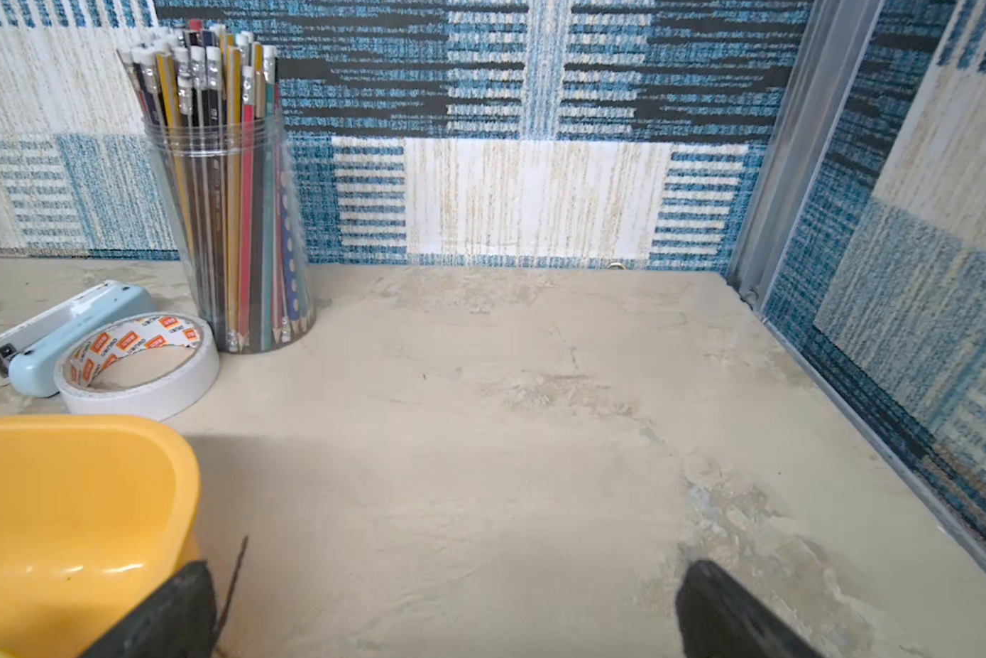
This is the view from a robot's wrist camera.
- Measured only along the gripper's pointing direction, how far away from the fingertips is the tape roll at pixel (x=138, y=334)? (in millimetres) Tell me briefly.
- 245 mm.
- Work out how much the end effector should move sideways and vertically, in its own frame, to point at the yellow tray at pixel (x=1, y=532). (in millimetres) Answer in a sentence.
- You'd move 203 mm left and 86 mm down.
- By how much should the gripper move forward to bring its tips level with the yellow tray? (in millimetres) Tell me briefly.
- Approx. 88 mm.
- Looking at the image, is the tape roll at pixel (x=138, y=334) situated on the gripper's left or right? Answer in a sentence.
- That's left.
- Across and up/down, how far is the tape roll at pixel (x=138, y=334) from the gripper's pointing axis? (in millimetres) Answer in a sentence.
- You'd move 230 mm left and 75 mm down.
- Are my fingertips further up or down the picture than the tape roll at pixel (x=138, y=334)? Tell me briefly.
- The fingertips are further down in the picture.
